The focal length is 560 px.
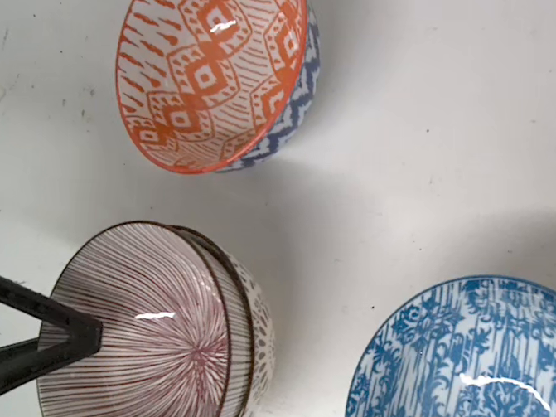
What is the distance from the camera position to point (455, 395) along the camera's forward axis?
239 millimetres

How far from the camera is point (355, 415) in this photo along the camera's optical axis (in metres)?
0.222

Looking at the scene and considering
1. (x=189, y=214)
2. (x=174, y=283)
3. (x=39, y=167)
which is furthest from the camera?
(x=39, y=167)

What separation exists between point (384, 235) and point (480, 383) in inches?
3.46

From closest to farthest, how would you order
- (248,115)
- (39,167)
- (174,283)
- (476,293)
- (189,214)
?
(476,293) < (174,283) < (248,115) < (189,214) < (39,167)

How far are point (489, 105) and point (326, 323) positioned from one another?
0.134 meters

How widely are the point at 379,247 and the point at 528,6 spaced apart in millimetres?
132

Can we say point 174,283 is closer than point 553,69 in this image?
No

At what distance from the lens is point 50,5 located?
47.0cm

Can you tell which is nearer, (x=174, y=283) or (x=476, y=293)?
(x=476, y=293)

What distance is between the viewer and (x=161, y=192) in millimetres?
380

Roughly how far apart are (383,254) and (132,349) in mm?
139

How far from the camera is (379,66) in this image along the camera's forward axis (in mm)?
310

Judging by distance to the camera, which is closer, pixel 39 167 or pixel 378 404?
pixel 378 404

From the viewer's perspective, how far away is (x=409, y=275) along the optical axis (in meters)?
0.276

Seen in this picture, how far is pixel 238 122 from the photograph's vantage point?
1.114 feet

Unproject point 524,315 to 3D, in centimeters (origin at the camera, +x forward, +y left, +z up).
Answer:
(21.2, -10.2, -4.0)

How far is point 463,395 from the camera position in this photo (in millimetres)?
238

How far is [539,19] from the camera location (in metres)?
0.266

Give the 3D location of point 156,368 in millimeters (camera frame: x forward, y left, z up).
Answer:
(307, 62, -80)

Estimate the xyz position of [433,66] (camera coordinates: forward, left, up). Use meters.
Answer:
(0.292, -0.083, 0.068)

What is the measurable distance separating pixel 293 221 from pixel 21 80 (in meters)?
0.262

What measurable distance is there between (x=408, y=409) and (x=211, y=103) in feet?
0.657
